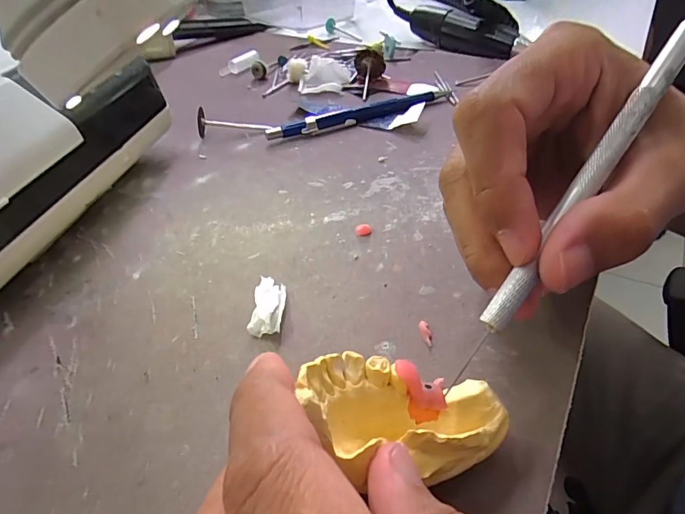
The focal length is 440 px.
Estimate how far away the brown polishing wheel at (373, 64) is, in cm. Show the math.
Endpoints: (353, 63), (386, 63)
Physical span ~ 2.5 cm
Span in pixels = 386 - 353 = 33 px
Depth = focal length * physical span / span in pixels = 440 * 2.5 / 33 = 33.3 cm
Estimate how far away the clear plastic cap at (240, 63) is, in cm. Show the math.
Endpoints: (219, 74), (259, 55)
Physical span ~ 3.7 cm
Span in pixels = sqrt((259 - 219)**2 + (74 - 55)**2) = 44 px
Depth = focal length * physical span / span in pixels = 440 * 3.7 / 44 = 37.0 cm
